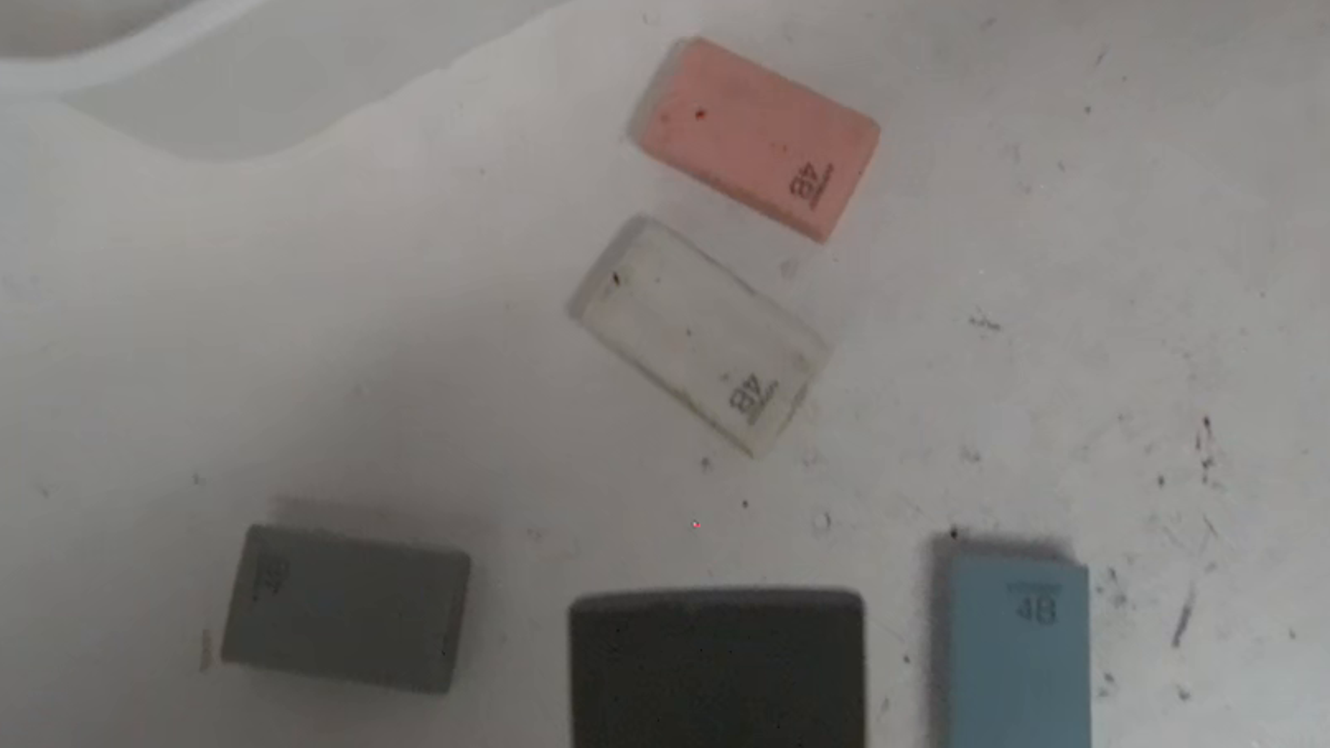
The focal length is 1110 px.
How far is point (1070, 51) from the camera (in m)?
0.234
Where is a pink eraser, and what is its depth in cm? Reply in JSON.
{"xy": [758, 134], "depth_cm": 22.8}
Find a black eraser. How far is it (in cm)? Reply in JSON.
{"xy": [717, 719], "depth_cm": 8.9}
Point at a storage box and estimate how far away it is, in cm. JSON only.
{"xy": [454, 18], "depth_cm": 22.8}
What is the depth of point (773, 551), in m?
0.215
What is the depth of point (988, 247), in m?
0.225
